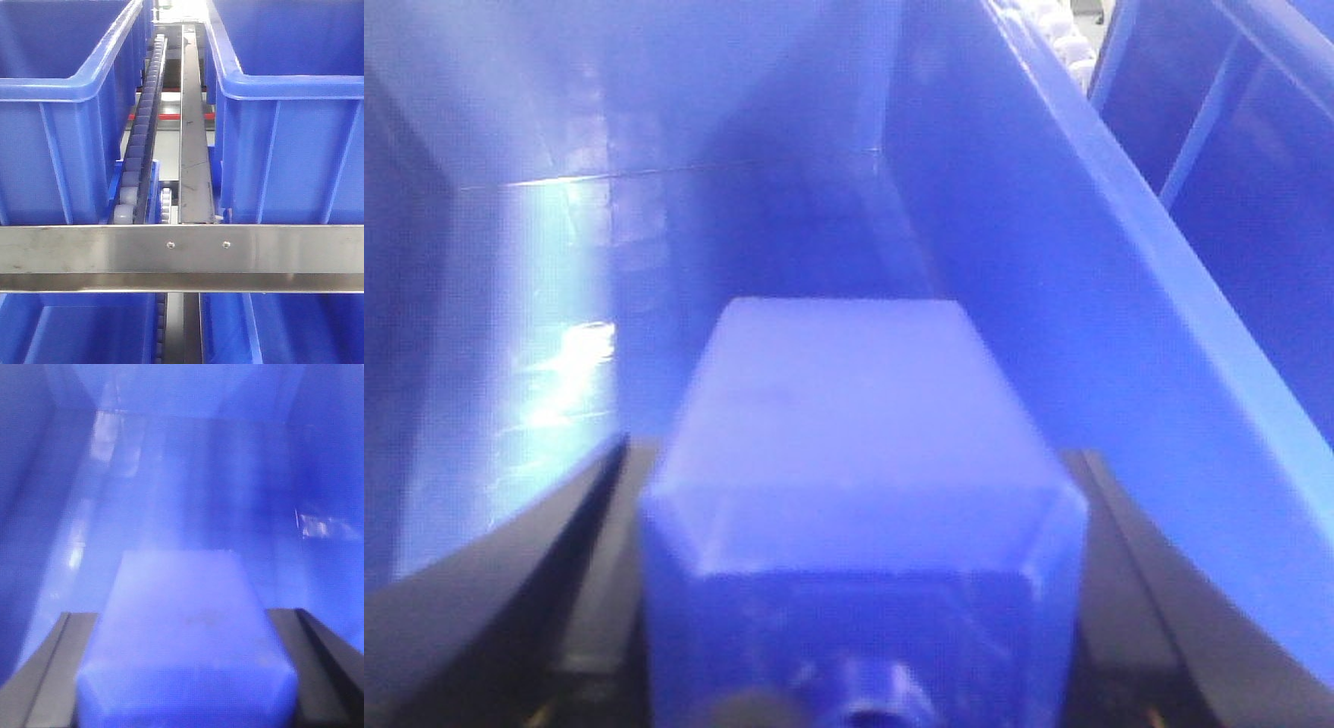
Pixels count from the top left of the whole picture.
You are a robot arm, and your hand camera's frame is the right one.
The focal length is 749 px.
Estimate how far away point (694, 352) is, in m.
0.41
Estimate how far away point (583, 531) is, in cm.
9.1
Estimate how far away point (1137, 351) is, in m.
0.26
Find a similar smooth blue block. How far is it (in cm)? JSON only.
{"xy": [849, 457], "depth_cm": 7.9}
